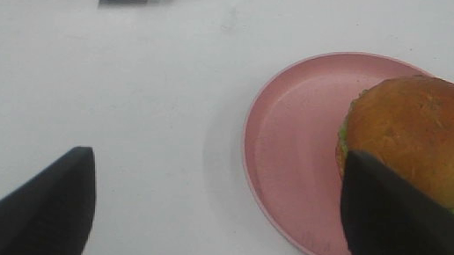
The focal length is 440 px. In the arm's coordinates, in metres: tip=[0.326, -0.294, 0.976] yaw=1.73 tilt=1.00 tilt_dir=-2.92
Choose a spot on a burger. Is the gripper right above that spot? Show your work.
Burger: pixel (423, 139)
Where the gripper would land: below the picture
Offset right in the picture ≈ 0.116 m
Offset up in the picture ≈ 0.079 m
Picture right, in the arm's axes = (cos(yaw), sin(yaw)) = (cos(1.73), sin(1.73)) = (-0.159, 0.987)
Picture up, in the arm's axes = (-sin(yaw), cos(yaw)) = (-0.987, -0.159)
Move = offset right × picture right + offset up × picture up = 0.116 × (-0.159, 0.987) + 0.079 × (-0.987, -0.159) = (-0.096, 0.102) m
Goal = tip + move = (0.326, -0.294) + (-0.096, 0.102) = (0.230, -0.192) m
Length of the move = √((-0.096)² + 0.102²) = 0.140 m
Lined up (within 0.02 m)? 0.140 ≥ 0.02, so no
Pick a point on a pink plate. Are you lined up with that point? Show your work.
Pink plate: pixel (292, 144)
Where the gripper would land: below the picture
Offset right in the picture ≈ 0.045 m
Offset up in the picture ≈ 0.129 m
Picture right, in the arm's axes = (cos(yaw), sin(yaw)) = (cos(1.73), sin(1.73)) = (-0.159, 0.987)
Picture up, in the arm's axes = (-sin(yaw), cos(yaw)) = (-0.987, -0.159)
Move = offset right × picture right + offset up × picture up = 0.045 × (-0.159, 0.987) + 0.129 × (-0.987, -0.159) = (-0.134, 0.024) m
Goal = tip + move = (0.326, -0.294) + (-0.134, 0.024) = (0.192, -0.270) m
Length of the move = √((-0.134)² + 0.024²) = 0.136 m
Lined up (within 0.02 m)? 0.136 ≥ 0.02, so no
